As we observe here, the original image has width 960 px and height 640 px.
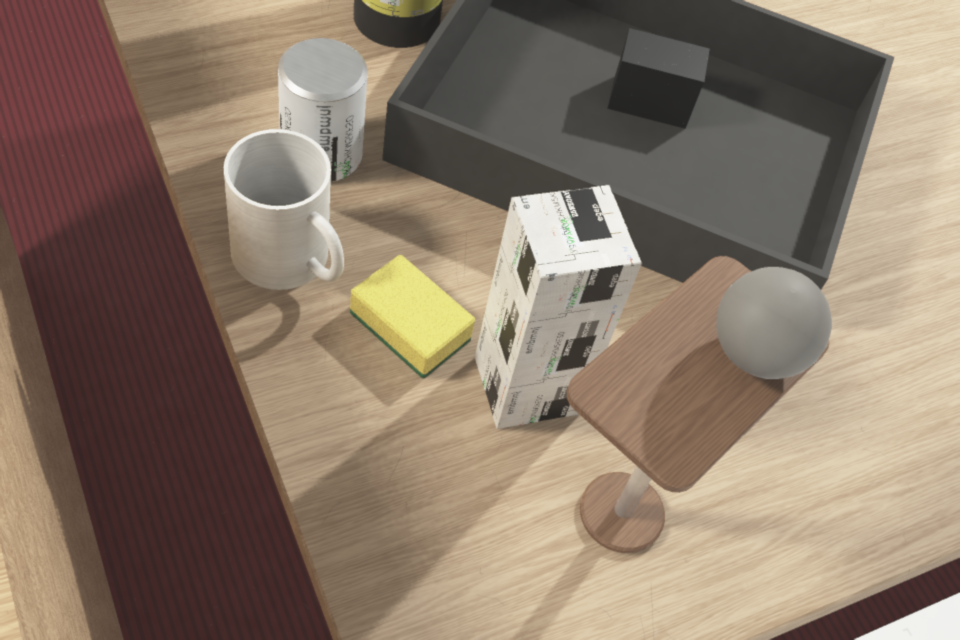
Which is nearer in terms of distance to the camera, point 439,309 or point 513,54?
point 439,309

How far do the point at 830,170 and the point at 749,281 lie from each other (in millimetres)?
497

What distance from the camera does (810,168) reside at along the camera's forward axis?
1113 millimetres

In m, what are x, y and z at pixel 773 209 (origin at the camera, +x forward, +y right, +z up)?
(1.077, 0.275, 0.104)

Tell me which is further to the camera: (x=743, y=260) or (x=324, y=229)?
(x=743, y=260)

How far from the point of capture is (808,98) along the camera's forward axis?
1168 millimetres

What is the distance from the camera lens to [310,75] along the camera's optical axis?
94.9 cm

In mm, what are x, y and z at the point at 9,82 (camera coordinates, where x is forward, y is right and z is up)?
(2122, -868, 438)

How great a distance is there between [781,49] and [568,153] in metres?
0.25

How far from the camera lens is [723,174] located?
1.09 metres

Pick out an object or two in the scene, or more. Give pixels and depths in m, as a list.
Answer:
- block (658,78): 1.079 m
- box (552,300): 0.770 m

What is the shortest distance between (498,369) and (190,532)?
95.5 cm

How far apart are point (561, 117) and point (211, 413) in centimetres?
91.4

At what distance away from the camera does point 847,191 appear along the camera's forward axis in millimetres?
1002

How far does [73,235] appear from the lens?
1.95 metres

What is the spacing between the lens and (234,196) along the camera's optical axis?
88.0 centimetres

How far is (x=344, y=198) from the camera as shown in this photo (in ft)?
3.35

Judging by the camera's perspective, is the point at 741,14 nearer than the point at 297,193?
No
